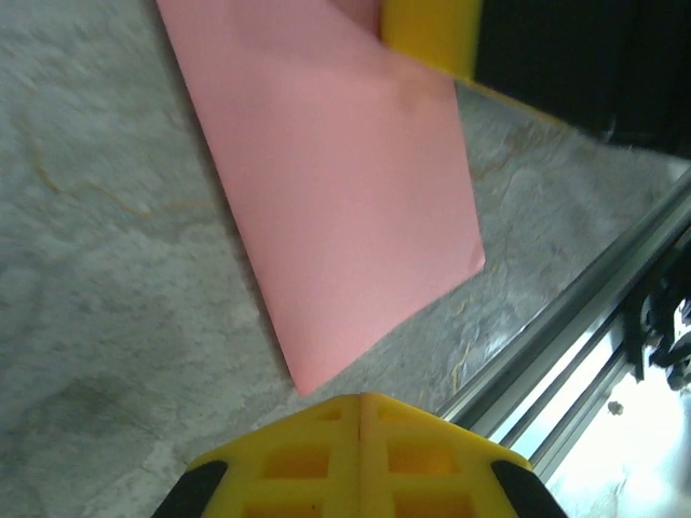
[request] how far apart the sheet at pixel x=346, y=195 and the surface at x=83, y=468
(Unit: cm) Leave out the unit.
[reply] 10
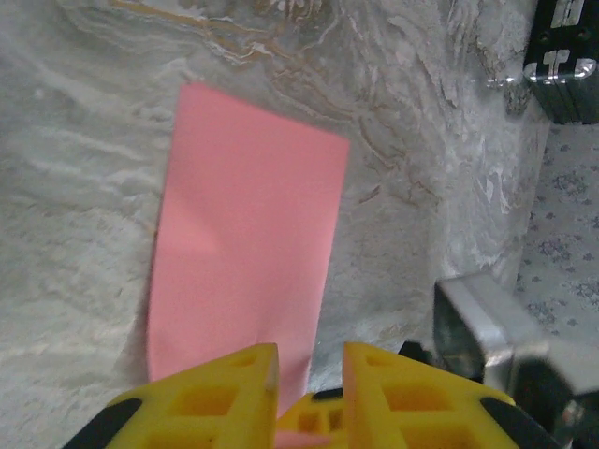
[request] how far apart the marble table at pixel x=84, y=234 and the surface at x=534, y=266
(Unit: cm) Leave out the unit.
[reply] 72
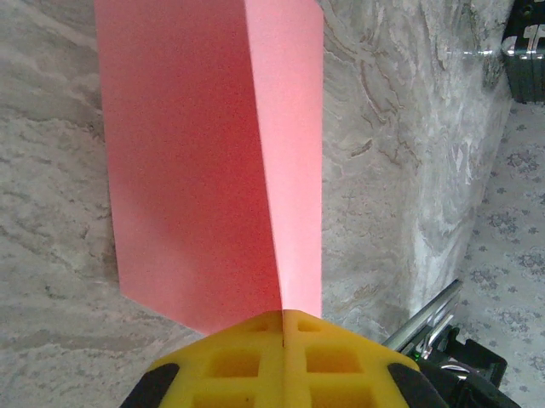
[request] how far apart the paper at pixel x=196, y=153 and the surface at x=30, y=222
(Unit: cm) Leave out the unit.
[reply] 5
